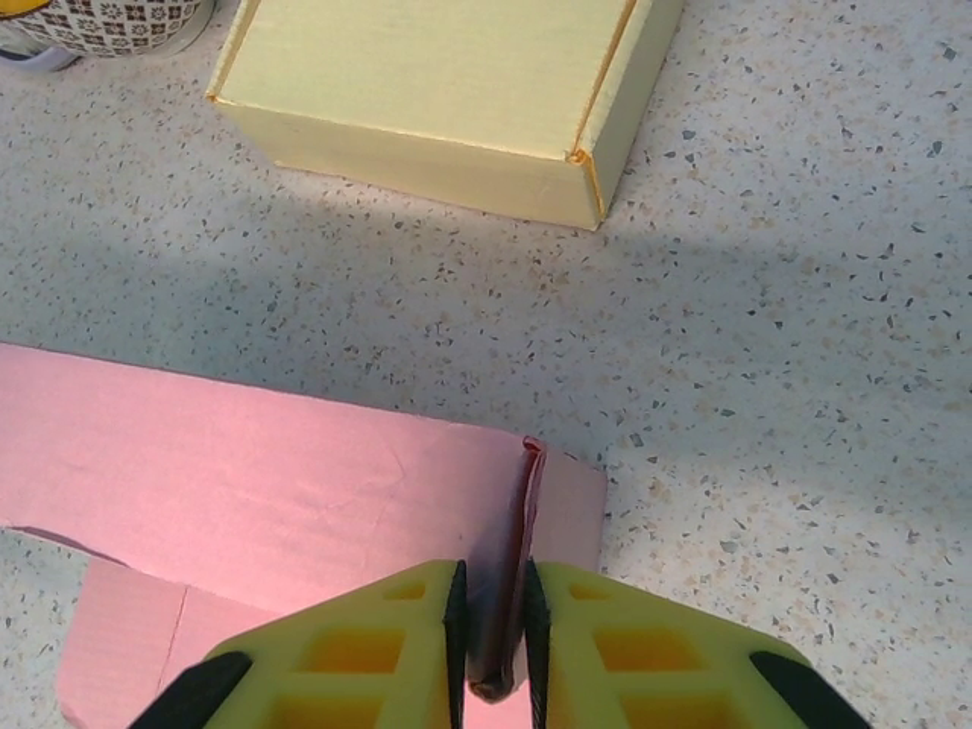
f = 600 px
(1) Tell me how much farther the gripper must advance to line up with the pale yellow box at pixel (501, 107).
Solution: Roughly 5.0 in ahead of the tips.
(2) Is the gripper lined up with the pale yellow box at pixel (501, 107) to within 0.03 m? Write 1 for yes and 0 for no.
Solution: 0
